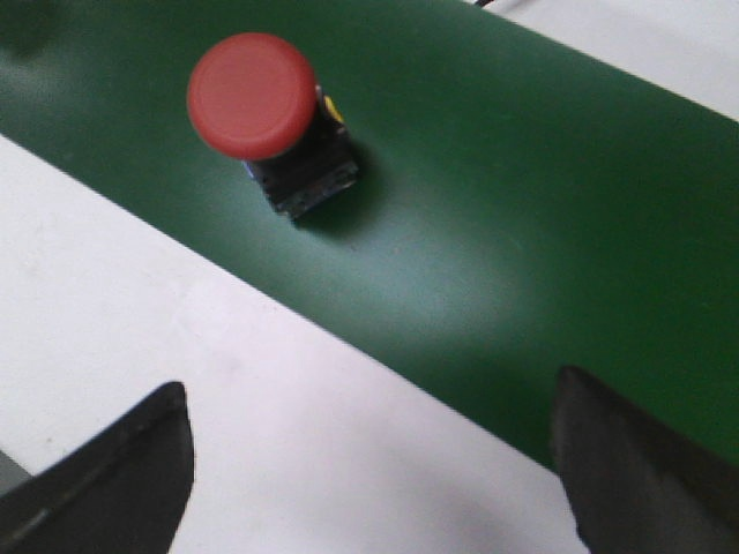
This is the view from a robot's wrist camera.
The spot at pixel (45, 503) has a depth from the camera of 2.9 inches.
Of the pair the spot at pixel (529, 170) and the spot at pixel (265, 129), the one farther out is the spot at pixel (529, 170).
The distance of the spot at pixel (524, 362) from the spot at pixel (178, 237) is about 5.9 inches.
